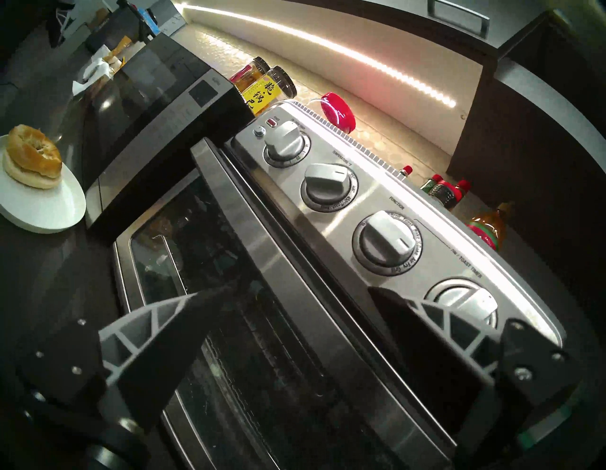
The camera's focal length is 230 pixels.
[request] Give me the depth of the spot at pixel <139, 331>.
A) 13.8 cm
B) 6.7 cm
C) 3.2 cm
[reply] B
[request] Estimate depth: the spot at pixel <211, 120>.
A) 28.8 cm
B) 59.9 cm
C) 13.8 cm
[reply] A
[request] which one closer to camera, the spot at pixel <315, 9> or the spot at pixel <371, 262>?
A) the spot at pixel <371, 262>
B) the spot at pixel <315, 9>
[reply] A
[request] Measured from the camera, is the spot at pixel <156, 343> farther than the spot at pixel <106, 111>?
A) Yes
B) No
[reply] B
